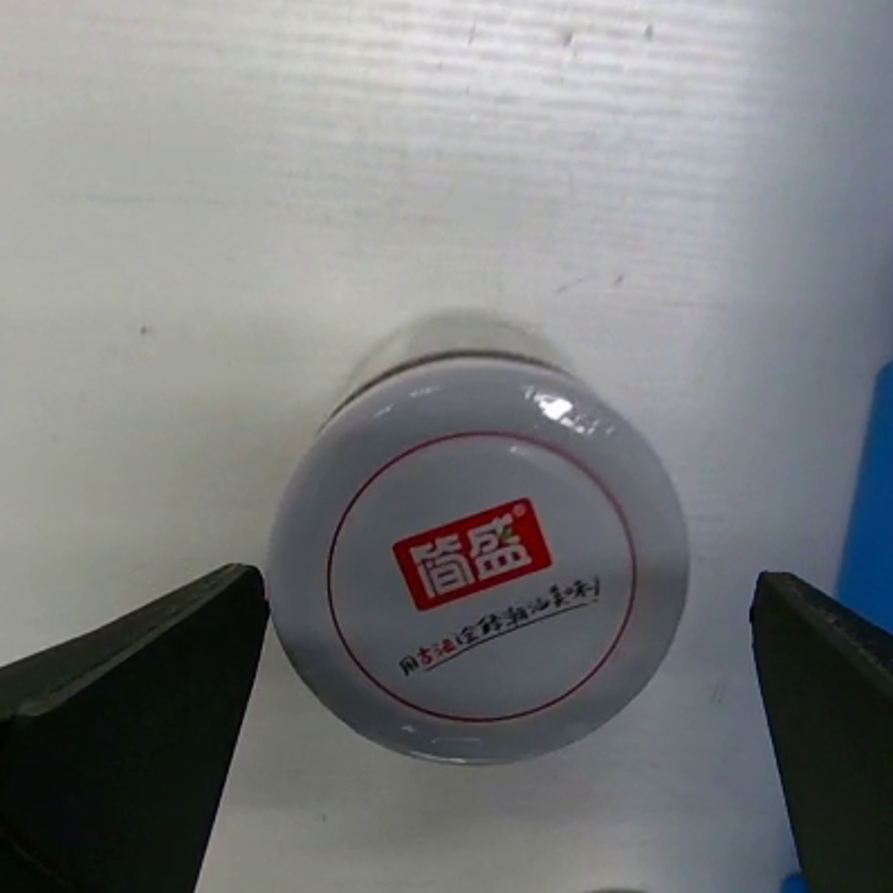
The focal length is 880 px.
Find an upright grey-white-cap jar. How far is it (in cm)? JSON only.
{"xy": [479, 566], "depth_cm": 12.8}
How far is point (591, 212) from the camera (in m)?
0.205
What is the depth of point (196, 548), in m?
0.217
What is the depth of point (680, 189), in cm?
20.5
